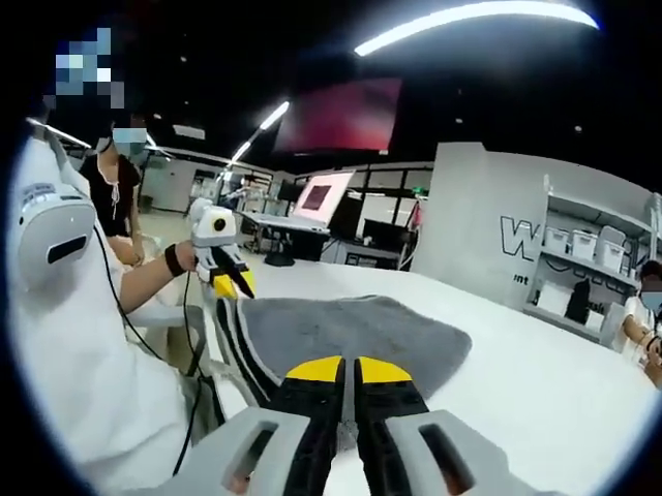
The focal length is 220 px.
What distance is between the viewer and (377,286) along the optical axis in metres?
0.690

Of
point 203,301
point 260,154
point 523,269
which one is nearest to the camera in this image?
point 203,301

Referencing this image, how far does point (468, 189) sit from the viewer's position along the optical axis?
2.574 metres

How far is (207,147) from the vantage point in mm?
4234

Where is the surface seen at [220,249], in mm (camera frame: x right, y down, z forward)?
(-210, -15, 336)

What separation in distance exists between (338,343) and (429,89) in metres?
2.888

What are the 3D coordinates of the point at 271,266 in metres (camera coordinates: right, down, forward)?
(-0.208, 0.024, 0.614)

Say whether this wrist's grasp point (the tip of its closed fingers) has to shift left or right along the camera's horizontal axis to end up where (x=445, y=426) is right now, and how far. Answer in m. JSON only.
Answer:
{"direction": "right", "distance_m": 0.019}

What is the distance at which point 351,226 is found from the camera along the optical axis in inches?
116.65

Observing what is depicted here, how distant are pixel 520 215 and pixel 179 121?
6.333 metres

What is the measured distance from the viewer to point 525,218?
2.075 metres

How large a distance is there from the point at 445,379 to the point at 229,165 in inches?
229.21

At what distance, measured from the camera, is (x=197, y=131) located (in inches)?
140.00

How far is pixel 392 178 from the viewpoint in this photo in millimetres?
4241

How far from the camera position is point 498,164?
233.9 cm

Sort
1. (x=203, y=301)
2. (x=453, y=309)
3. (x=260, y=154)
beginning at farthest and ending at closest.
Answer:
1. (x=260, y=154)
2. (x=453, y=309)
3. (x=203, y=301)

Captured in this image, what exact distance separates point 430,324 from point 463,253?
2662mm

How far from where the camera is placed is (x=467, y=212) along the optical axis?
258.1cm

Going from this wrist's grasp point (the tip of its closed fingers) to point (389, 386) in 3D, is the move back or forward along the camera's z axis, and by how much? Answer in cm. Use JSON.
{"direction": "back", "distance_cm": 5.3}

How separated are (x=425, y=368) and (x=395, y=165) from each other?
4.587 meters

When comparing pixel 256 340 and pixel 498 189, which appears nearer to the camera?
pixel 256 340

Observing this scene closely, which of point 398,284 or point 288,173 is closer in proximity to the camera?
point 398,284

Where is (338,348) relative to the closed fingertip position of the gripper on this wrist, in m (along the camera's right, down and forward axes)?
(-0.016, 0.050, 0.111)

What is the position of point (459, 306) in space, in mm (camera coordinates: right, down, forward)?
(401, 166, 663)

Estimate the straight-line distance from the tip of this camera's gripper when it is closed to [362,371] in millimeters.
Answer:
37

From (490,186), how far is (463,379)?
3140 mm

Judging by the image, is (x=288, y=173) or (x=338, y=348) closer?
(x=338, y=348)
